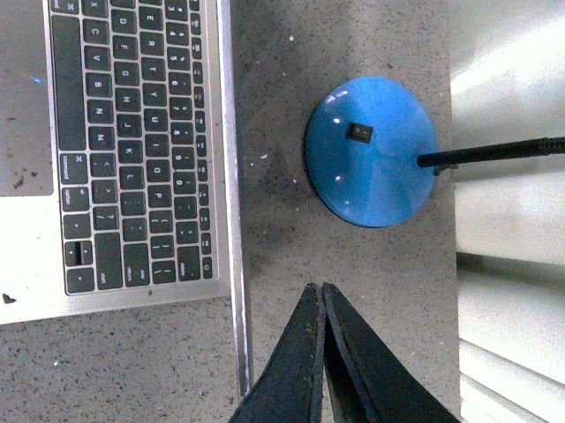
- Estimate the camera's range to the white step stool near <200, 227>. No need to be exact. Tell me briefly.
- The camera can't see the white step stool from here.
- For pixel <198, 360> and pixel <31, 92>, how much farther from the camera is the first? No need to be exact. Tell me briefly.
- Roughly 4 centimetres farther from the camera.
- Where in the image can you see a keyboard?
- <133, 132>
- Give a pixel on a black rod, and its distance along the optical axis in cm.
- <494, 154>, 24 centimetres
